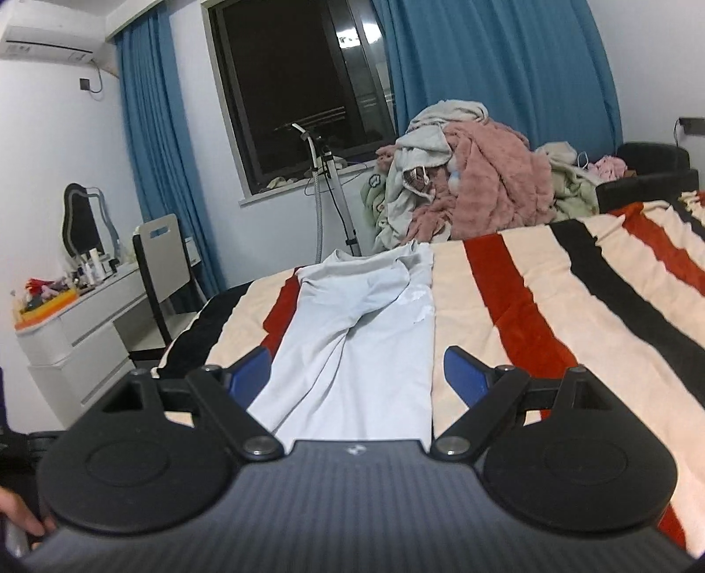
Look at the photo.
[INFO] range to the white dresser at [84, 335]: 0.92 meters.
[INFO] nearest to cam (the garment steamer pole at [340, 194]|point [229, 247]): The garment steamer pole at [340, 194].
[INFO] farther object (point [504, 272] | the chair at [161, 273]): The chair at [161, 273].
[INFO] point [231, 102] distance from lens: 1.78 meters.
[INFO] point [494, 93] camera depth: 1.50 meters.
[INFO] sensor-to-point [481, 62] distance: 1.45 meters.
